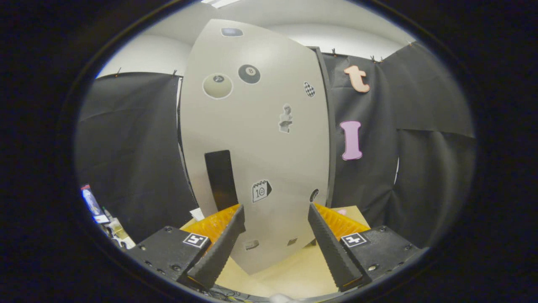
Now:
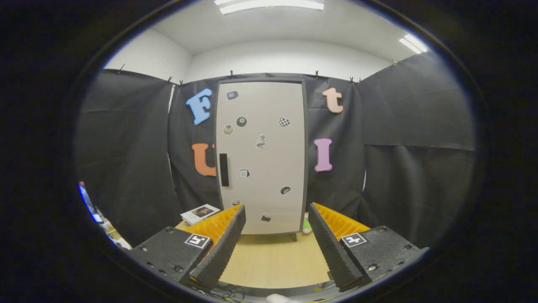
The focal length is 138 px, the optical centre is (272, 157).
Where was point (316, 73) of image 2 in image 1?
[333, 51]
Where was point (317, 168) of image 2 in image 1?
[344, 156]
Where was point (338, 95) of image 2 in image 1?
[362, 73]
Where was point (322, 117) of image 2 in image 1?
[347, 96]
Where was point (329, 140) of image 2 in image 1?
[358, 123]
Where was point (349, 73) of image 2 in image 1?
[368, 51]
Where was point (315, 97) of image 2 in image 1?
[336, 75]
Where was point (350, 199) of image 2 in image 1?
[380, 193]
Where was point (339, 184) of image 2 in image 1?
[370, 176]
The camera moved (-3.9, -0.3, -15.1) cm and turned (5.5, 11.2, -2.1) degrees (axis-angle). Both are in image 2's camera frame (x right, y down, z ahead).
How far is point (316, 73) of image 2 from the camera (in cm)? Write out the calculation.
Match in image 1: (333, 51)
Lens distortion: too large to triangulate
Depth by eye ≈ 106.5 cm
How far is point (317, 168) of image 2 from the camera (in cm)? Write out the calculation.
Match in image 1: (344, 156)
Lens distortion: too large to triangulate
Depth by eye ≈ 115.2 cm
